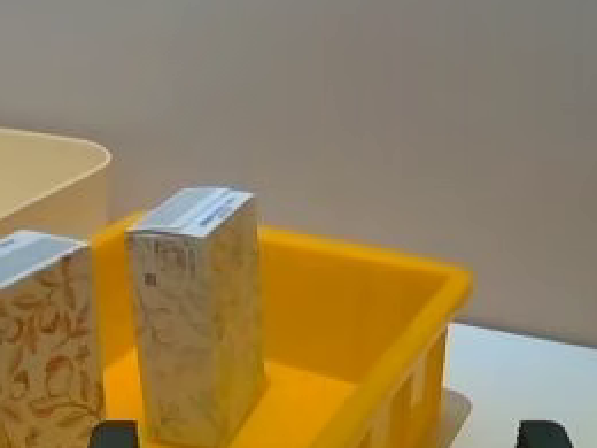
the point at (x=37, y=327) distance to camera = 0.318m
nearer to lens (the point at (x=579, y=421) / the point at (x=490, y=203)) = the point at (x=579, y=421)
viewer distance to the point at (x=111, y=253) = 0.440m
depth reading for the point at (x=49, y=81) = 0.580m
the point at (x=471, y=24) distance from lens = 0.474m
